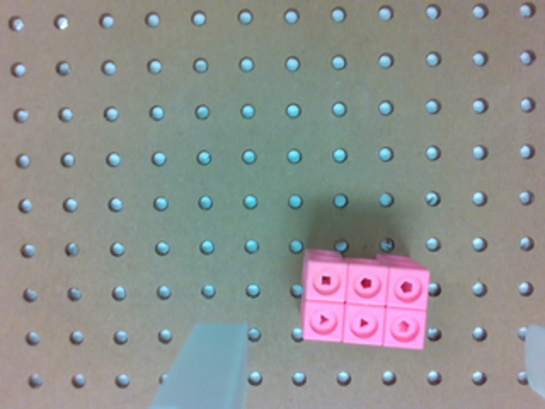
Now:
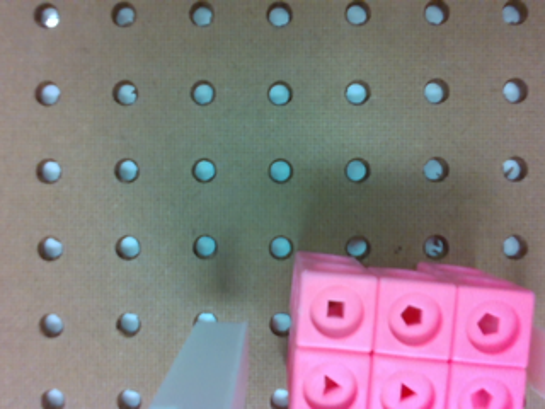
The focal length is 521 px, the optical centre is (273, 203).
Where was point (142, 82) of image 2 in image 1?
[213, 151]
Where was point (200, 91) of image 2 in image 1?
[247, 155]
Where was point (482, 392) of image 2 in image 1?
[404, 322]
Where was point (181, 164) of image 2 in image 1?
[236, 198]
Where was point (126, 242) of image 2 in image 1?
[205, 244]
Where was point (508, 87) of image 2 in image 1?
[429, 150]
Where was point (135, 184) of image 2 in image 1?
[210, 211]
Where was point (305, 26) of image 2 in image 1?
[309, 117]
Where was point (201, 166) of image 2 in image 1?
[248, 198]
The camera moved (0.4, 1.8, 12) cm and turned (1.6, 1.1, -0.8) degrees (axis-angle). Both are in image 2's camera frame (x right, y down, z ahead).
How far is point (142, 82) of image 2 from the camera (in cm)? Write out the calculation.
Same point in image 1: (213, 151)
Lens distortion: small
With the camera's turn undone = (213, 151) rotated by (-1.6, -1.1, 0.8) degrees = (204, 165)
Parallax in y = 165 − 82 = 83 px
Pixels from centre = 165 − 203 = -38 px
Depth = (focal length × move down − pixels from centre × move ahead) ÷ parallax = (521 × 1.8 − (-38) × 12) ÷ 83 = (937.8 − (-456)) ÷ 83 = 1393.8 ÷ 83 = 16.8 cm
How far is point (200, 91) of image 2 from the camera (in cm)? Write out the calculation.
Same point in image 1: (247, 155)
Lens distortion: small
With the camera's turn undone = (247, 155) rotated by (-1.6, -1.1, 0.8) degrees = (238, 169)
Parallax in y = 169 − 91 = 78 px
Pixels from centre = 169 − 203 = -34 px
Depth = (focal length × move down − pixels from centre × move ahead) ÷ parallax = (521 × 1.8 − (-34) × 12) ÷ 78 = (937.8 − (-408)) ÷ 78 = 1345.8 ÷ 78 = 17.3 cm
